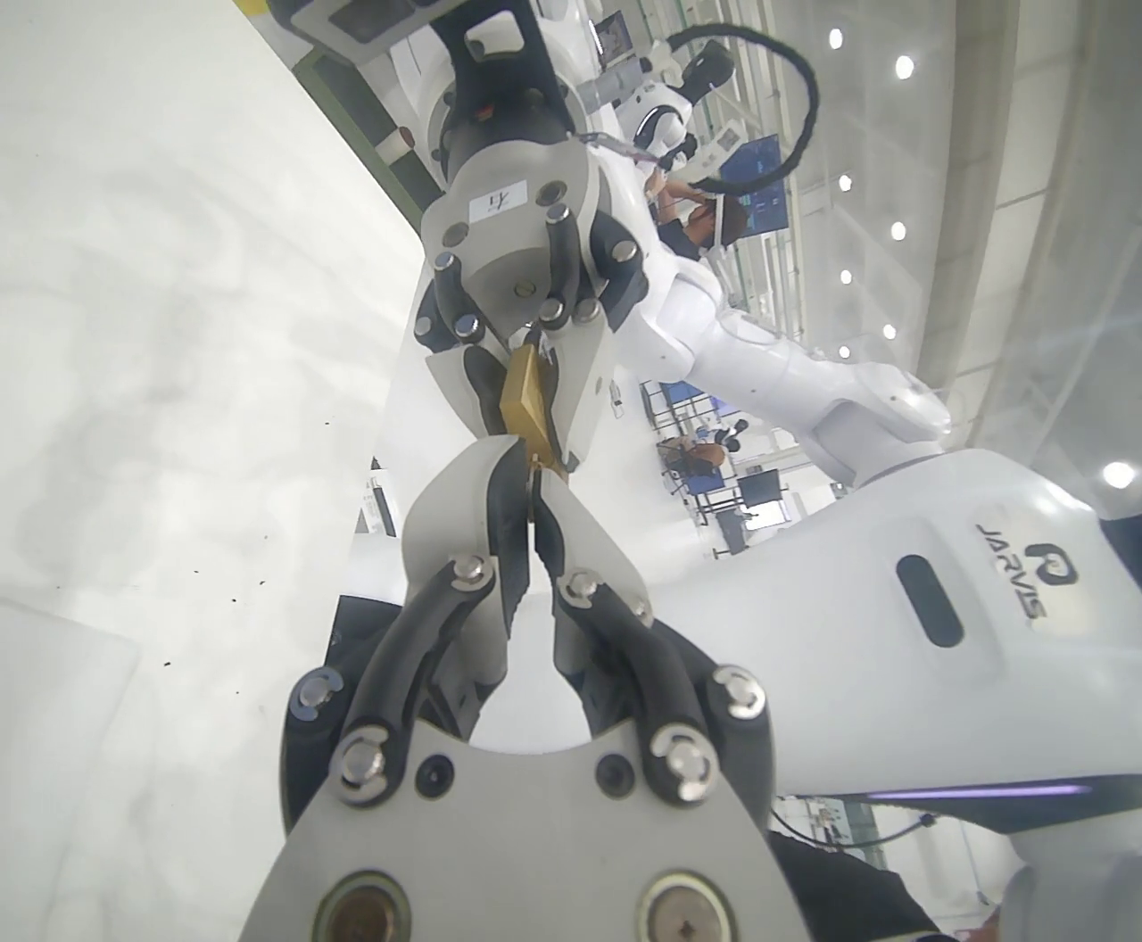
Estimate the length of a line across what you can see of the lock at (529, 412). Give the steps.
Real size ≈ 1.4 cm
Opposite edges: (503, 419), (547, 409)
Apparent size = √((547 − 503)² + (419 − 409)²) = 45 px
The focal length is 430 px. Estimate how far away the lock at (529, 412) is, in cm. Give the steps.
Depth = focal length × real size / apparent size = 430 × 1.4 / 45 = 13.4 cm
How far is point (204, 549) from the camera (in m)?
0.26
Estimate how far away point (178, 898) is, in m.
0.18
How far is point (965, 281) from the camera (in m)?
3.92
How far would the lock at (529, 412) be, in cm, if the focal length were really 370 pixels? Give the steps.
Depth = focal length × real size / apparent size = 370 × 1.4 / 45 = 11.5 cm
